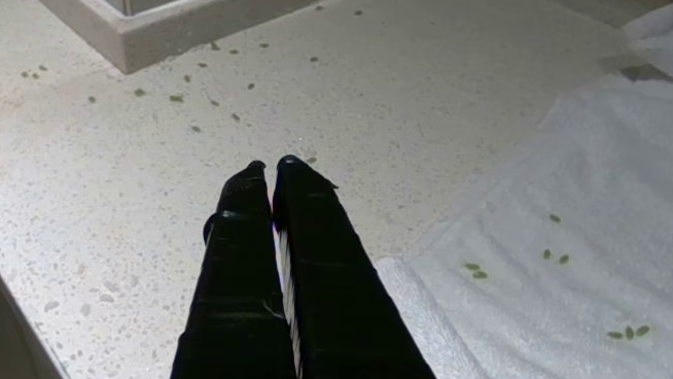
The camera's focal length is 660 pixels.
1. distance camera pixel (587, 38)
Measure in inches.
Pixel (587, 38) sits about 25.9 in away.
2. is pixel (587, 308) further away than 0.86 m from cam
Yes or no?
no
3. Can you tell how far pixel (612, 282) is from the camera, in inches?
It's roughly 16.7 in from the lens.
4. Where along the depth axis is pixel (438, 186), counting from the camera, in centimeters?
Somewhere near 48.3 cm.
